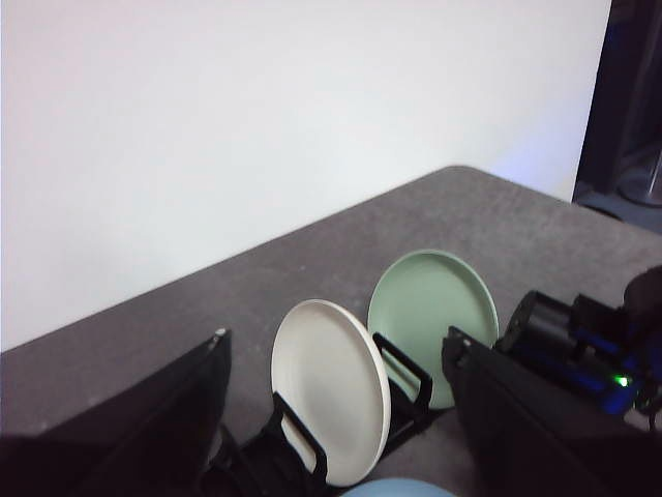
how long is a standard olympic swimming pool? an olympic pool is 50 metres long.
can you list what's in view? plates, black rack, grey table, white wall, dark gripper parts
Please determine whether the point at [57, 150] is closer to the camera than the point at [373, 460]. no
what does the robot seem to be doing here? it looks like it's handling dishes around a black rack on a table.
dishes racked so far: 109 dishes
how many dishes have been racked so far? 109 dishes have been racked so far.
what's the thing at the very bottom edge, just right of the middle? it's the rounded top of something light blue, mostly cut off by the edge of the picture.
